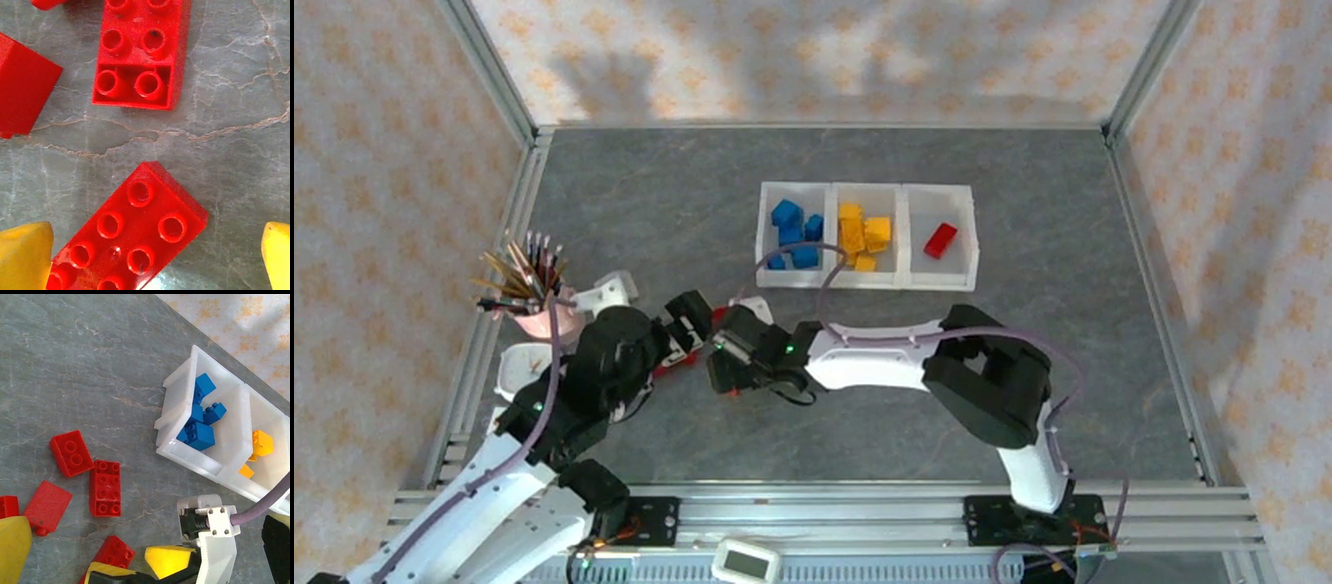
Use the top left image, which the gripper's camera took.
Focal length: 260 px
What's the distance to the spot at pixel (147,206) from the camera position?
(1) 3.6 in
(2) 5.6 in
(1) 3.6 in
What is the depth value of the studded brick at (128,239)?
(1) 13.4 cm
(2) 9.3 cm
(2) 9.3 cm
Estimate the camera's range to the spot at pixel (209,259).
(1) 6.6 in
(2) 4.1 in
(2) 4.1 in
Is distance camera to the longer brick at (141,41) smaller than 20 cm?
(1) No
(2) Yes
(2) Yes
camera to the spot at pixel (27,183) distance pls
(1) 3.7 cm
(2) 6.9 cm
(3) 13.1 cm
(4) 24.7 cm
(3) 13.1 cm
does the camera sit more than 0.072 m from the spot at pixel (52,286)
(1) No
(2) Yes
(2) Yes
